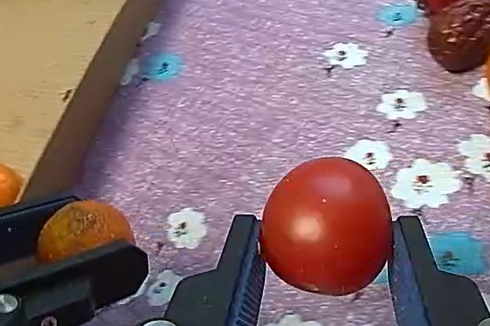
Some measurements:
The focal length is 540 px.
The shallow cardboard box seen at (4, 64) sits 31.1 cm from the camera.
The breadth of the red tomato seen at (325, 226) is about 2.8 cm.
